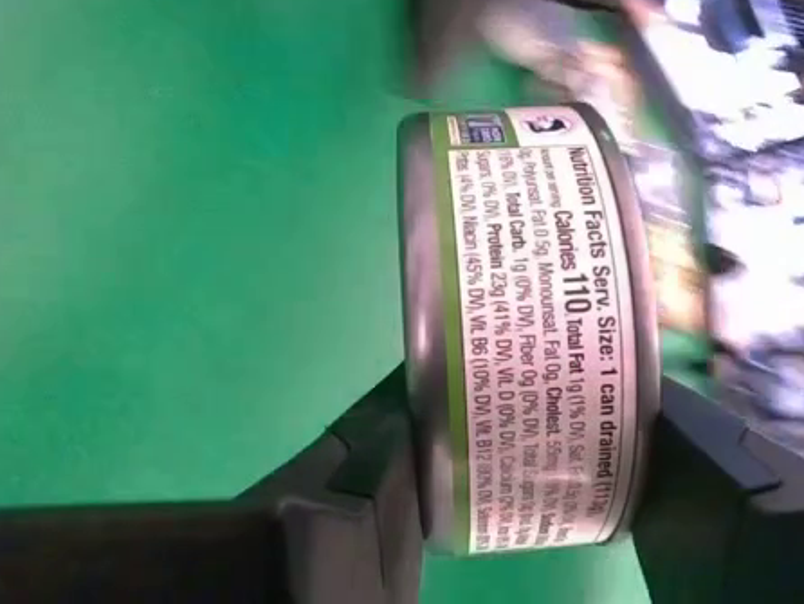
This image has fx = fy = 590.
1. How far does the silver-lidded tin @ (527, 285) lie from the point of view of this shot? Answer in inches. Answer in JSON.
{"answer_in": 3.0}
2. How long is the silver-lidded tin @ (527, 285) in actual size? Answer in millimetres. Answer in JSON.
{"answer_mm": 67}
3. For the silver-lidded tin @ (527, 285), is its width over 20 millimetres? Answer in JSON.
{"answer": true}
